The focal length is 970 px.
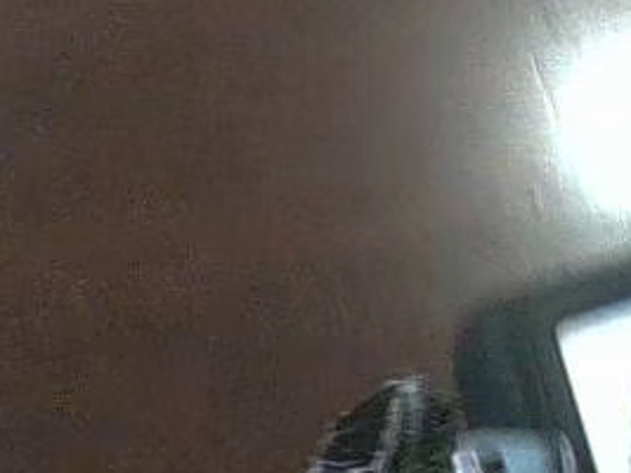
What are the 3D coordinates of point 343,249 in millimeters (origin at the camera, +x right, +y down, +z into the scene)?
(5, 2, 152)

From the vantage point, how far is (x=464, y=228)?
0.483 feet

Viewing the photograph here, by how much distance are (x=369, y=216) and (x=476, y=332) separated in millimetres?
27

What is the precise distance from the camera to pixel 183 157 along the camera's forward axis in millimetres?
171

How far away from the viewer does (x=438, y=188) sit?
0.152m

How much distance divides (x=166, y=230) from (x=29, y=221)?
0.090 ft

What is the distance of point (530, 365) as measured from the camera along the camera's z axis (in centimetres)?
13.1

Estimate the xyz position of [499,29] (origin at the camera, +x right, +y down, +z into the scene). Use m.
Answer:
(0.032, -0.035, 0.164)

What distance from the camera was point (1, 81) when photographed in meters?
0.194

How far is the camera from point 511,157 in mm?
151

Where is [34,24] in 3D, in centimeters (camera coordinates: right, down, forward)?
(-5.4, -4.1, 19.8)

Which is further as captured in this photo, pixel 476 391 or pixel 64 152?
pixel 64 152

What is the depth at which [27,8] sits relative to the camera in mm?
201

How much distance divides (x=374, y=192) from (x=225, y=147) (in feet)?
0.096

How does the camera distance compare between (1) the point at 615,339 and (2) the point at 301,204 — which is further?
(2) the point at 301,204

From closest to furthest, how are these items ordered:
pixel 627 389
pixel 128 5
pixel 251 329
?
1. pixel 627 389
2. pixel 251 329
3. pixel 128 5

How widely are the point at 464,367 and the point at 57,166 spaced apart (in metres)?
0.086

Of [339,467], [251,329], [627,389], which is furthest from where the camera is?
[251,329]

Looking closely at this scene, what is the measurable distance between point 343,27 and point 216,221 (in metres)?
0.042

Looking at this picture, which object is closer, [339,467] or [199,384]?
[339,467]

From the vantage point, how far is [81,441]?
15.2 cm

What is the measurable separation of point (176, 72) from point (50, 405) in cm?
6.3

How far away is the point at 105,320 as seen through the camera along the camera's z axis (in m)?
0.161
